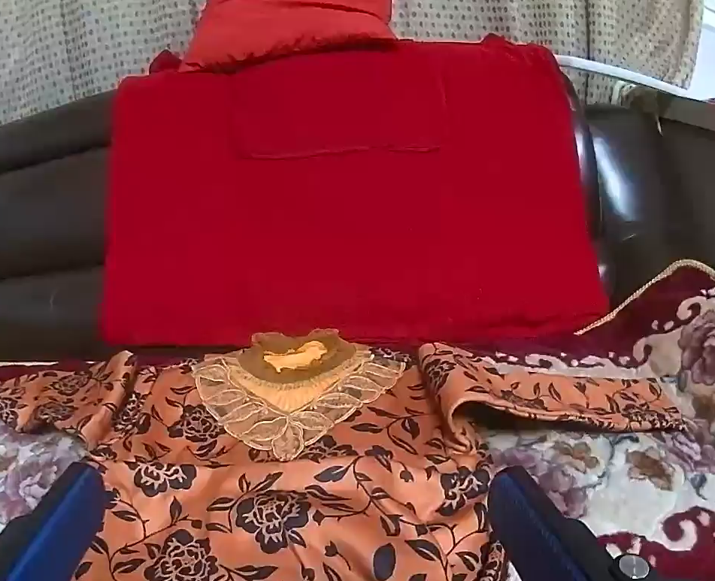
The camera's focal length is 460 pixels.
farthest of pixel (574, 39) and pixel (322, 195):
pixel (574, 39)
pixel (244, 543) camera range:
32.8 cm
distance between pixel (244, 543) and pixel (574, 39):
116.7 cm
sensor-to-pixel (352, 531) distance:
31.4 cm
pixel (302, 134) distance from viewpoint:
72.8 cm
